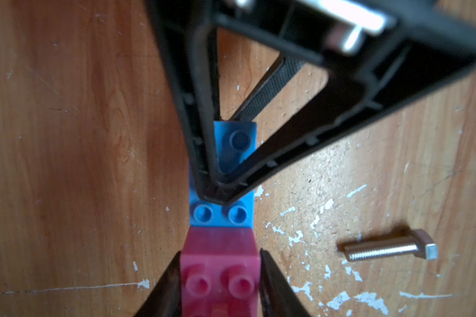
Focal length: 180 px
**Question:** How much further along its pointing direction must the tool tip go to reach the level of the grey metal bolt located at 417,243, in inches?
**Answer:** approx. 1.7 inches

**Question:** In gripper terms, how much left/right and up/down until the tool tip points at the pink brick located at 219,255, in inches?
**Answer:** left: 0.0 inches; up: 0.9 inches

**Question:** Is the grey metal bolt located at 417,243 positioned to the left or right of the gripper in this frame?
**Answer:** right

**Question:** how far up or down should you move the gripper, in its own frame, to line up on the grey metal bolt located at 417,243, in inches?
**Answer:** down: 1.7 inches

